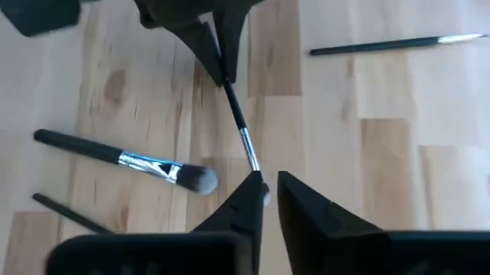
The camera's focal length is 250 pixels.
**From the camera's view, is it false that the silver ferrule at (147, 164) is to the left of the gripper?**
no

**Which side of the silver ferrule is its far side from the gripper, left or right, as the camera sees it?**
left

